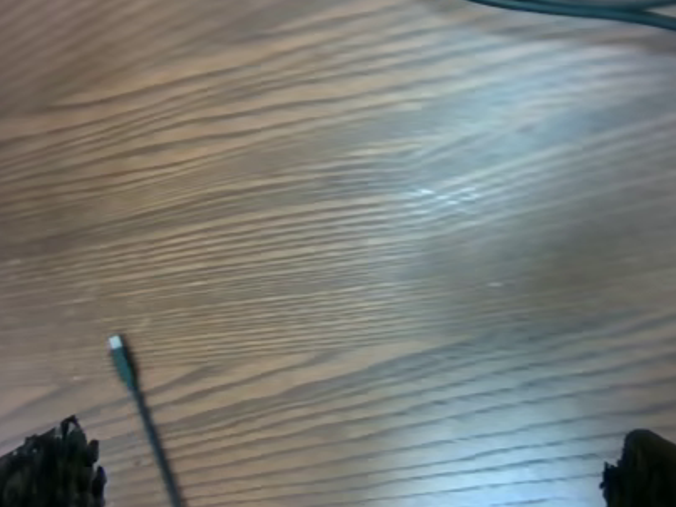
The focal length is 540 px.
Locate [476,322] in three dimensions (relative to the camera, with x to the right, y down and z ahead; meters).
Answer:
(0.065, 0.032, 0.253)

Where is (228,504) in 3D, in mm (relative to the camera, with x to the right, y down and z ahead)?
(-63, 145, 315)

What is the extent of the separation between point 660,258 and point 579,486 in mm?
112

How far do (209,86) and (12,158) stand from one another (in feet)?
0.46

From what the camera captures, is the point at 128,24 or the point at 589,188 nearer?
the point at 589,188

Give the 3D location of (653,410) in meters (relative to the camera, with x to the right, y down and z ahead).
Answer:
(0.140, 0.070, 0.232)

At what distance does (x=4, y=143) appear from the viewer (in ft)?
1.09

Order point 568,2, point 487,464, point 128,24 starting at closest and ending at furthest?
1. point 568,2
2. point 487,464
3. point 128,24

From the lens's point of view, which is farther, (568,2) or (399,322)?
(399,322)

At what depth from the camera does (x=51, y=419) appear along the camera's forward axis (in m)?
0.35

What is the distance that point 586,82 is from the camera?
22.3 centimetres

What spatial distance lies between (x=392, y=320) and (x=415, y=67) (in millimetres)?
119

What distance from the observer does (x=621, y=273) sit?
0.23m

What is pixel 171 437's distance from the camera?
1.053 ft

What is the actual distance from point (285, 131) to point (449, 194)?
87 millimetres

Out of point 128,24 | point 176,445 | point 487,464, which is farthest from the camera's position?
point 176,445

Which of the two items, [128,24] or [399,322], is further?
[128,24]

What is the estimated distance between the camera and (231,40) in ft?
0.90

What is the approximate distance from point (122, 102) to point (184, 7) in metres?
0.06

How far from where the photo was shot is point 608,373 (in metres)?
0.24

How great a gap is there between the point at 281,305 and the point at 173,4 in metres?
0.17

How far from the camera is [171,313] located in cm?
30.9

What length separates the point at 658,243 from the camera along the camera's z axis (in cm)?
22.2
